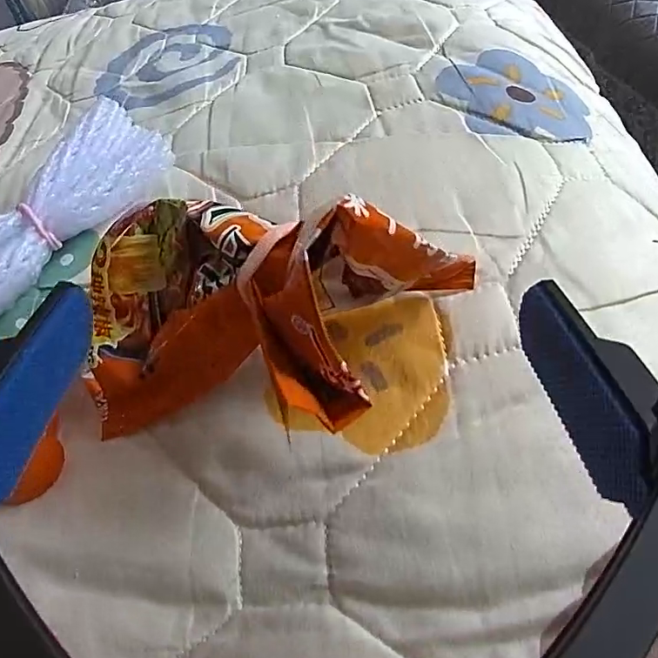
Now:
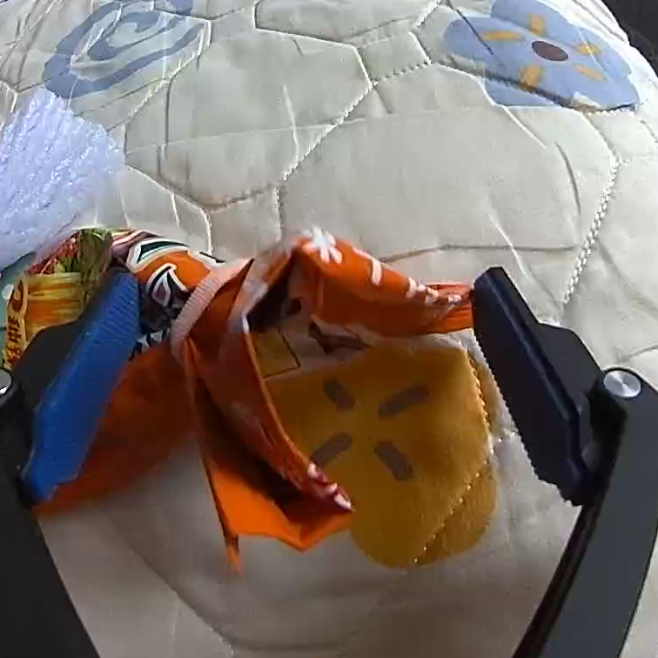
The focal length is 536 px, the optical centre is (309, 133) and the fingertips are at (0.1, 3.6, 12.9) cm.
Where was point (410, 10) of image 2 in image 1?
[412, 57]
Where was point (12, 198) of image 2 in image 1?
[78, 182]
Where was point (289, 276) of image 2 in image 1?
[333, 226]
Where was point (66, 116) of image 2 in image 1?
[127, 122]
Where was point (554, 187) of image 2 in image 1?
[509, 193]
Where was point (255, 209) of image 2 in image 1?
[279, 200]
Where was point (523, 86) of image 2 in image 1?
[495, 120]
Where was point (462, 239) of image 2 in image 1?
[434, 225]
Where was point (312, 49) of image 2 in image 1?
[330, 83]
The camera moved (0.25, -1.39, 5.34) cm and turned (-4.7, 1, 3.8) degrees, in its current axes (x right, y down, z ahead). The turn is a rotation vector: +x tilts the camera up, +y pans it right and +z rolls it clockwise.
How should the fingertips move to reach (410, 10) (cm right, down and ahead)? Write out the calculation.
Same point in image 1: (412, 57)
Lens distortion: too large to triangulate
Depth ≈ 23.4 cm
Right of the camera ≈ 4.6 cm
Down from the camera ≈ -5.6 cm
From the fingertips = (right, down, depth) - fingertips = (4.6, -5.6, 23.4) - (0.1, 3.6, 12.9) = (4.5, -9.2, 10.5) cm
Is that point where the fingertips would close? no
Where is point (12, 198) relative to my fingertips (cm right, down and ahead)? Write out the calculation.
Same point in image 1: (78, 182)
Lens distortion: too large to triangulate
Depth ≈ 18.0 cm
Right of the camera ≈ -11.3 cm
Down from the camera ≈ 2.5 cm
From the fingertips = (right, down, depth) - fingertips = (-11.3, 2.5, 18.0) - (0.1, 3.6, 12.9) = (-11.4, -1.1, 5.1) cm
Is that point where the fingertips would close? no
